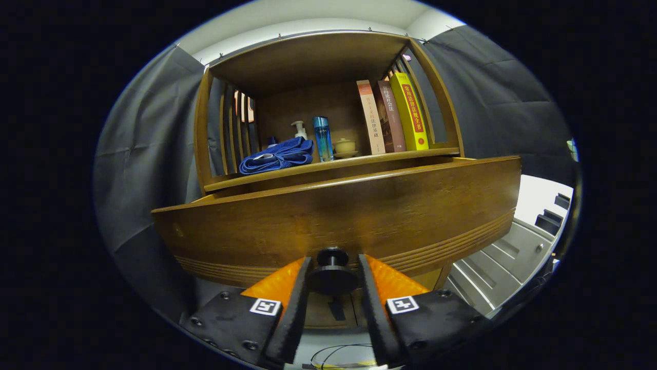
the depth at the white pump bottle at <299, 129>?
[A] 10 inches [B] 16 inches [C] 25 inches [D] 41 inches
[C] 25 inches
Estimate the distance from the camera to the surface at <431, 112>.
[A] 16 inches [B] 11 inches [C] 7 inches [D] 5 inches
[A] 16 inches
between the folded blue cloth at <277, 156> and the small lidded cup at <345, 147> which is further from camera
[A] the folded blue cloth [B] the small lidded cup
[B] the small lidded cup
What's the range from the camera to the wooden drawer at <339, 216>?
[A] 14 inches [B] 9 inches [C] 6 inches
[C] 6 inches
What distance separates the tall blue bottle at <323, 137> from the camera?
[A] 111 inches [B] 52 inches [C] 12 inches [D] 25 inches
[D] 25 inches
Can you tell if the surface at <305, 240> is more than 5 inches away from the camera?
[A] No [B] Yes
[B] Yes
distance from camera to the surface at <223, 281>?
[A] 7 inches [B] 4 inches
[A] 7 inches
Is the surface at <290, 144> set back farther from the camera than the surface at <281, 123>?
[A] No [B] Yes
[A] No
